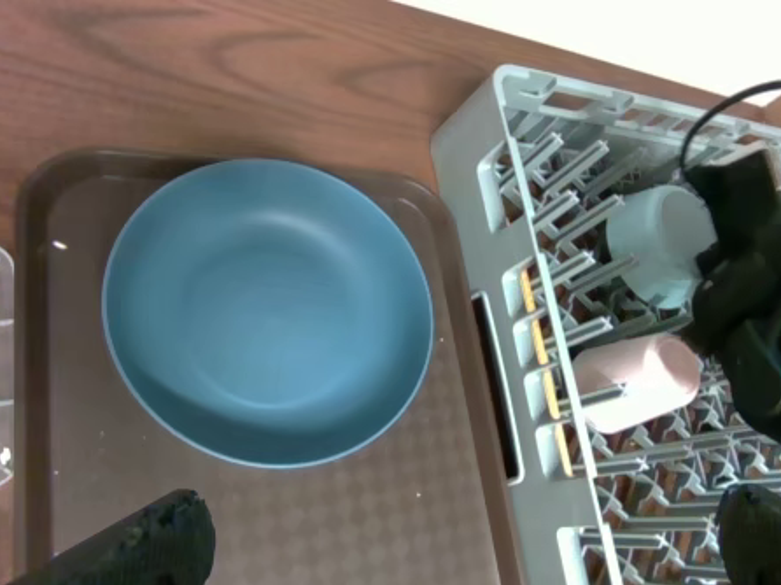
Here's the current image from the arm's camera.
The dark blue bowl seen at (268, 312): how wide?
20.0 cm
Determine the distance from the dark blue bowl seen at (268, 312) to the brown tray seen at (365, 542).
17.0 cm
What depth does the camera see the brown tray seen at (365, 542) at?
38.4 cm
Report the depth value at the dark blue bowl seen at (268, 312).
39.6 cm
